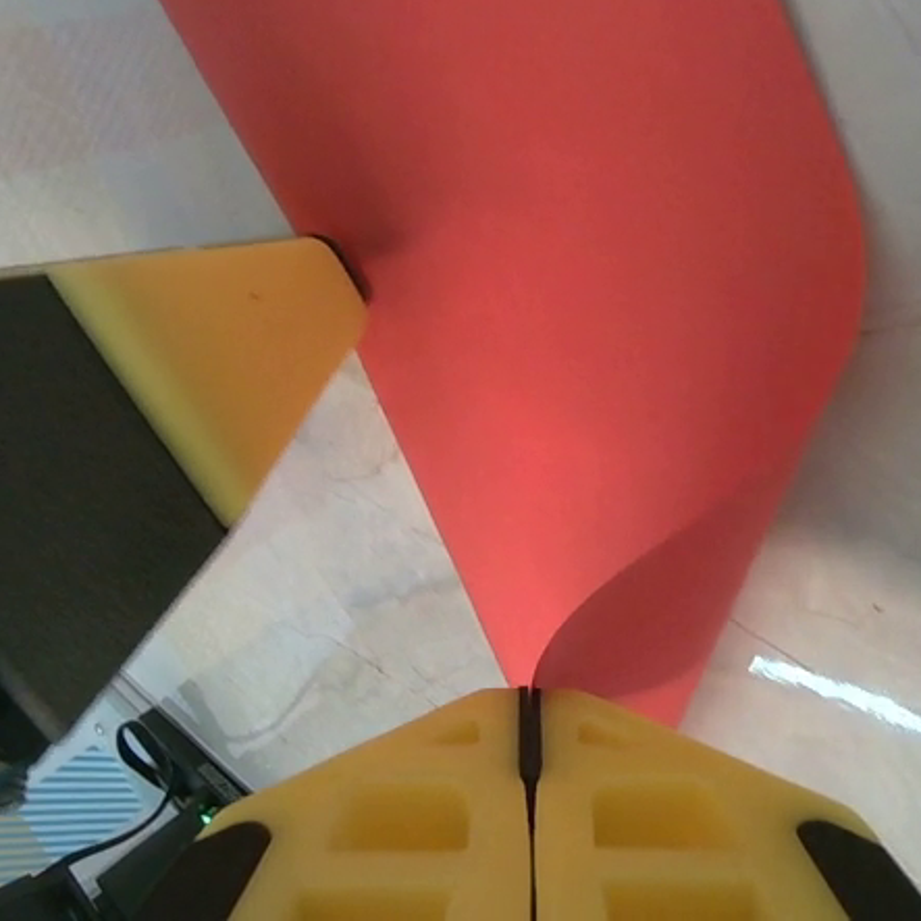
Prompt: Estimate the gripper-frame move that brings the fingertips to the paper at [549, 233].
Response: 0.1 inches right / 1.9 inches up / 1.5 inches forward

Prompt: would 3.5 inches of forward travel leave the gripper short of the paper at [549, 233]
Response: no

